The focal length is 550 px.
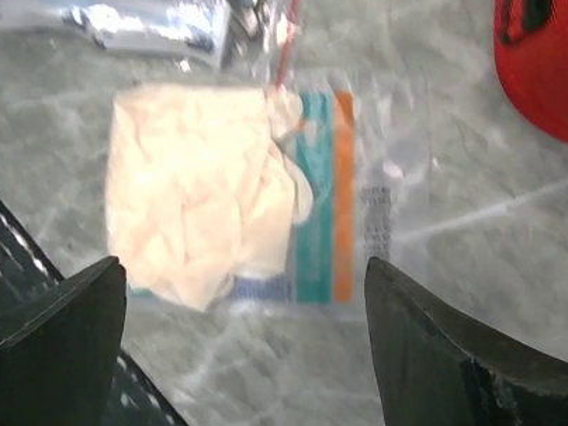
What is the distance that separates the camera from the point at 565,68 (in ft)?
0.430

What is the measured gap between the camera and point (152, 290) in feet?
0.727

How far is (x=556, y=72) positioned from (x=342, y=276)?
0.106 m

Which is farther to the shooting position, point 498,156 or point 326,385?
point 326,385

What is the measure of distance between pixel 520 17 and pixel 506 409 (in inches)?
4.62

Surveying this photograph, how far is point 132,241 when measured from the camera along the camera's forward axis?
21.8 cm

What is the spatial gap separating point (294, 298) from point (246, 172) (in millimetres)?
53

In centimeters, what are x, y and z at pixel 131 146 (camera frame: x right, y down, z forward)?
(-6.0, -2.6, 21.6)

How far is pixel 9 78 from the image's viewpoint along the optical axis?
0.227 m

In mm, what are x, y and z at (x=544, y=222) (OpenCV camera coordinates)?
(93, 3, 201)

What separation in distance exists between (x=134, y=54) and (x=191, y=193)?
5.8cm

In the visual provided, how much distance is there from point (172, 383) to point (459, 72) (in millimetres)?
168

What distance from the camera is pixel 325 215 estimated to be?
211mm

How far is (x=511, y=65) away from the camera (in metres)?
0.170

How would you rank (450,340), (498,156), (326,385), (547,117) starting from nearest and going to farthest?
1. (450,340)
2. (547,117)
3. (498,156)
4. (326,385)

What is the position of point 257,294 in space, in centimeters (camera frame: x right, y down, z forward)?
(-1.0, 3.2, 22.0)

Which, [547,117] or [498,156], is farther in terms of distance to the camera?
[498,156]

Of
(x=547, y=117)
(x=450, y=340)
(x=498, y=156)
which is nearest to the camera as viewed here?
(x=450, y=340)

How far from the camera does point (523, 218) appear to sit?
0.662ft

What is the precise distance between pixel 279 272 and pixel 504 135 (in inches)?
3.80

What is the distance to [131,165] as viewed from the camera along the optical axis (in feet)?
0.712

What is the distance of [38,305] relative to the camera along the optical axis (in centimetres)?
10.5

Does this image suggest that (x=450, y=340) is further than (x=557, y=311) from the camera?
No
